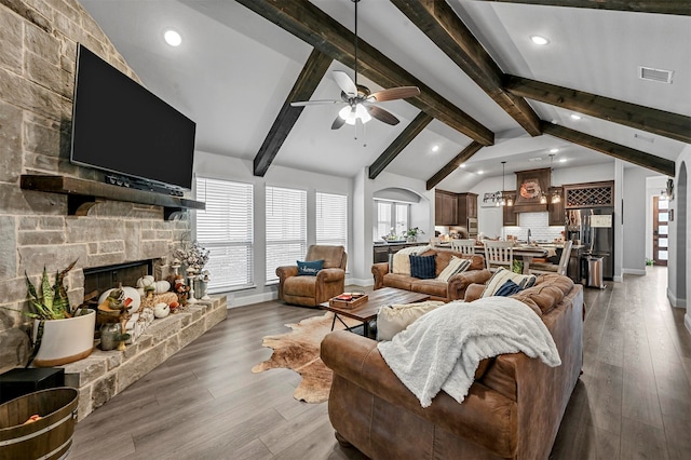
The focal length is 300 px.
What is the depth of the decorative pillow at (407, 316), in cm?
178.6
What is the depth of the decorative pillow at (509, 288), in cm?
231.4
